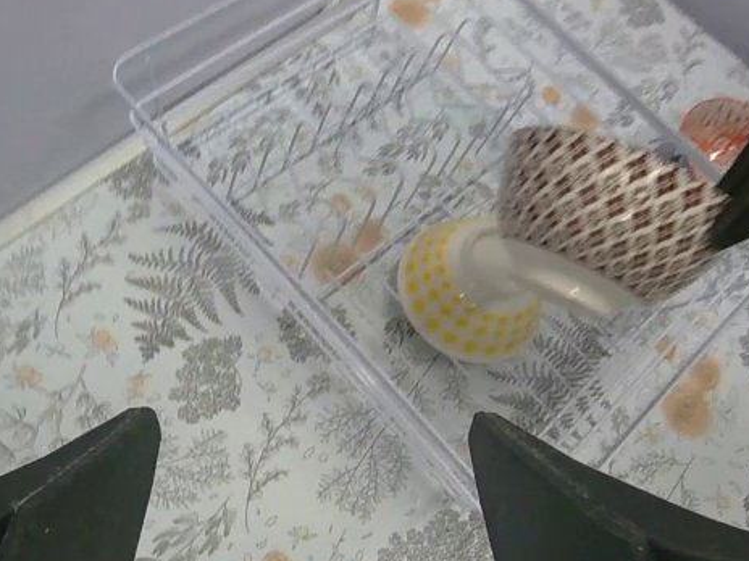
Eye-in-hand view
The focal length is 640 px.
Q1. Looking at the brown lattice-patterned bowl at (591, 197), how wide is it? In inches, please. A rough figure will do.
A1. 2 in

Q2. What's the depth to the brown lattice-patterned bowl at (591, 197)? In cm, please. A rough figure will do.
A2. That's 26 cm.

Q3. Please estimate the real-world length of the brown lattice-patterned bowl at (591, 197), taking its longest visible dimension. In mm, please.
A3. My estimate is 98 mm.

